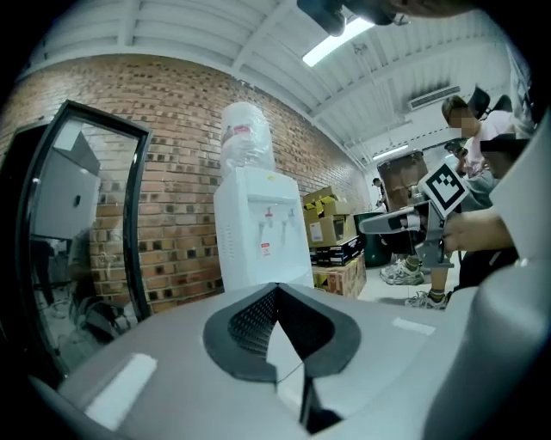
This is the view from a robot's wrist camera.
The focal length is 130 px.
Tell me the distance from the viewpoint to the dispenser near (263, 233). A rough figure will do.
=> 44 centimeters
The spot at pixel (322, 182) or the spot at pixel (369, 200): which one is farther away from the camera?
=> the spot at pixel (369, 200)
camera to the spot at pixel (170, 208) distance pls
A rough figure will do.
=> 56 centimeters
What distance separates the spot at pixel (250, 257) from the camera? A rough figure will do.
=> 37 centimeters
What's the camera depth reading for the spot at pixel (224, 153)? A rough figure will do.
=> 52 centimeters
